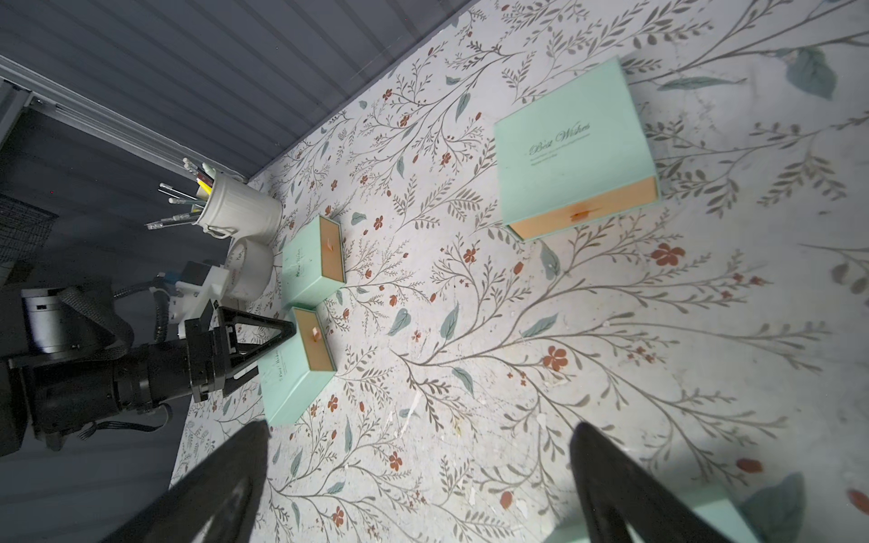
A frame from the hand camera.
[request] How is the tan strip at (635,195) positioned relative to the gripper's fingertips? Answer with x, y, z in centimetres, where the camera axes are x right, y up, z backward.
[reply] (13.0, 9.1, -9.0)
